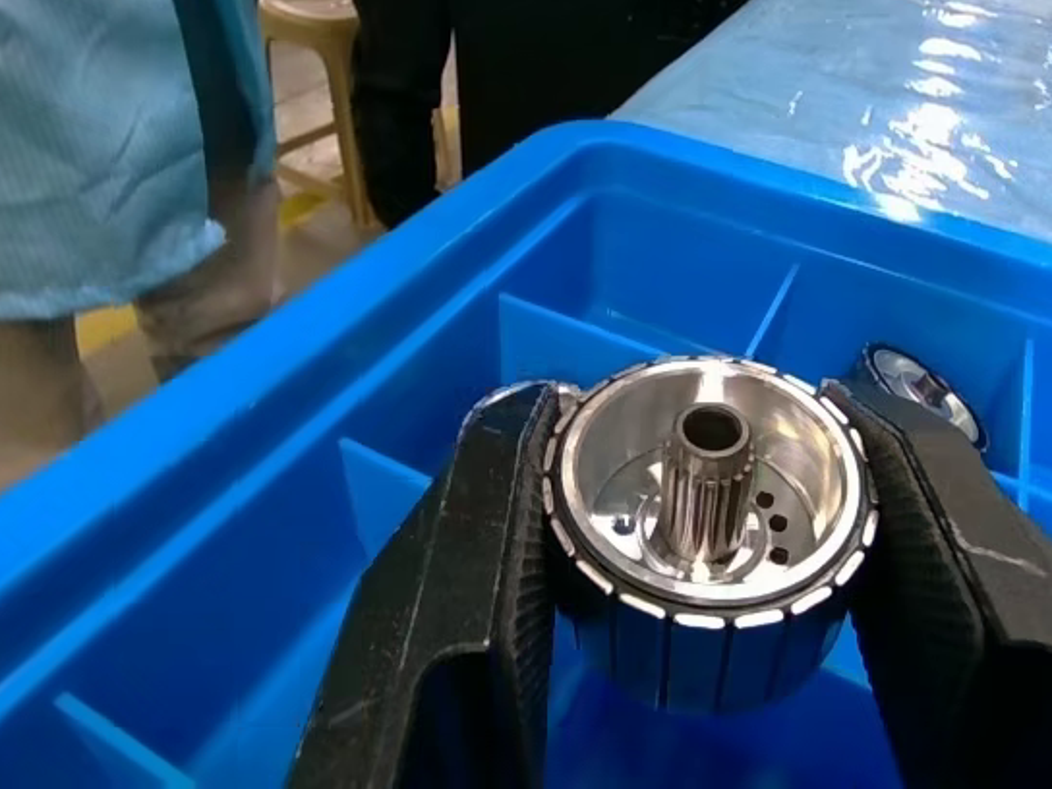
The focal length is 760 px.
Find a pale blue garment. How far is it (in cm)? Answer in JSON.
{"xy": [998, 91], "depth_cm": 42.6}
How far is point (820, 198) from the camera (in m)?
0.180
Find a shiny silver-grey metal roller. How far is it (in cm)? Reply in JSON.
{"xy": [710, 499], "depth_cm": 7.3}
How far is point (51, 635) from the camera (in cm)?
9.2
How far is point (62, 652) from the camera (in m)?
0.092
